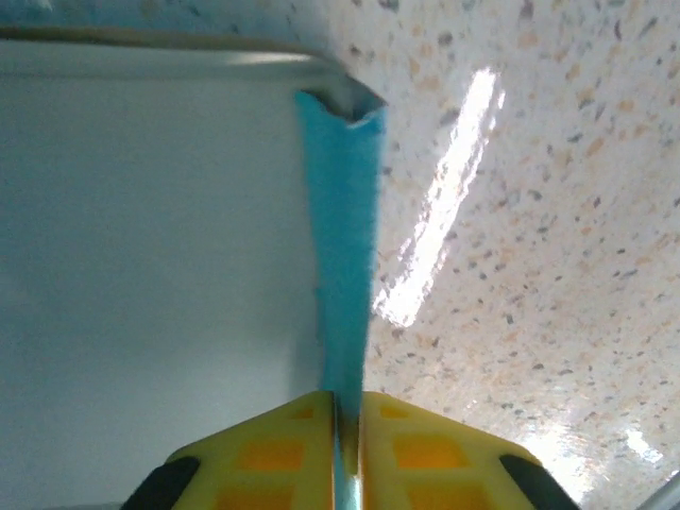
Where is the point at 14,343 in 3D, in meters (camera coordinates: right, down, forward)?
(-0.076, 0.020, 0.096)

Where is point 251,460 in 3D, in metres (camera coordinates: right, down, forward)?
(-0.014, 0.032, 0.066)

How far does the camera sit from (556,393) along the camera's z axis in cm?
13.0

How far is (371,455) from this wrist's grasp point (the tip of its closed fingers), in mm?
30

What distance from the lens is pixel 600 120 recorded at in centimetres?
8.2

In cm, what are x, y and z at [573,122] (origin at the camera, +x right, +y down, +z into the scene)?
(4.6, -2.7, 8.2)

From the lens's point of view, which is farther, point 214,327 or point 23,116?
point 214,327

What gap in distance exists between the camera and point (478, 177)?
86mm

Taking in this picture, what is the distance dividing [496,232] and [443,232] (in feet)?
0.041

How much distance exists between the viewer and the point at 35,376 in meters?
0.103

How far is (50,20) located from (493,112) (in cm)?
7.6

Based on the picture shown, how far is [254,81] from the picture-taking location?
0.230ft

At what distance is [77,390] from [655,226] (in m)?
0.151

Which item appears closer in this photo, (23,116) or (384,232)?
(23,116)

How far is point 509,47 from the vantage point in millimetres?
73

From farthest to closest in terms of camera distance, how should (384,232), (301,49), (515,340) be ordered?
1. (515,340)
2. (384,232)
3. (301,49)

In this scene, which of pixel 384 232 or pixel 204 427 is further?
pixel 204 427

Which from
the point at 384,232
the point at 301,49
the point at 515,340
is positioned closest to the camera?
the point at 301,49

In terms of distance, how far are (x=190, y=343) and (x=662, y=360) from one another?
0.139 m

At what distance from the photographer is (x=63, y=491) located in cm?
13.5

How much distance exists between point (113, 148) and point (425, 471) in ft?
0.245

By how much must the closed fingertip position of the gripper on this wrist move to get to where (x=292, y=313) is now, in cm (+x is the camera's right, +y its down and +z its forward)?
(-1.3, -2.2, 0.7)

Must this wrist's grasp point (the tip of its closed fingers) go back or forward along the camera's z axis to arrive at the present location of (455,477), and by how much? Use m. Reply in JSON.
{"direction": "back", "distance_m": 0.034}

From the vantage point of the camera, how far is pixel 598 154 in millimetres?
86

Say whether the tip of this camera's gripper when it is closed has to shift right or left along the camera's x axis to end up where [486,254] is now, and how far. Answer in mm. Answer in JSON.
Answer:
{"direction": "right", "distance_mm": 32}

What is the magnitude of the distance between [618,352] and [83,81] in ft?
0.484

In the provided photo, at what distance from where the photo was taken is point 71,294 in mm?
91
